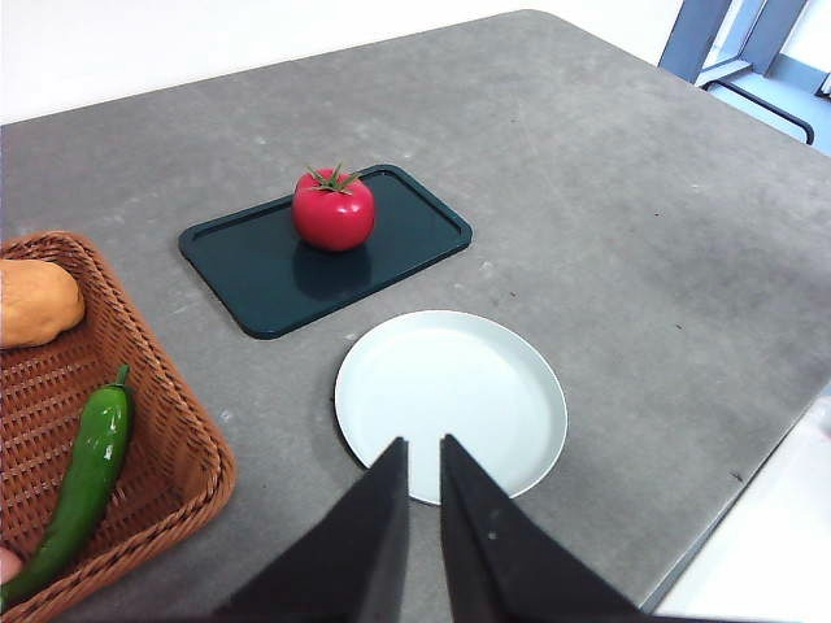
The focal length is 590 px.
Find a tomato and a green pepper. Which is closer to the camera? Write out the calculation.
Tomato: at (333, 204), depth ≈ 55.2 cm
Green pepper: at (99, 448), depth ≈ 37.9 cm
Depths: 37.9 < 55.2
Answer: green pepper
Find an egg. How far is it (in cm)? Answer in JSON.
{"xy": [9, 563], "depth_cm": 32.2}
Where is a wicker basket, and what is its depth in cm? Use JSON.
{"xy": [177, 479], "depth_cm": 39.2}
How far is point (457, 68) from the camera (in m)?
0.925
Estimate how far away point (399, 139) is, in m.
0.760
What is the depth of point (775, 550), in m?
0.439
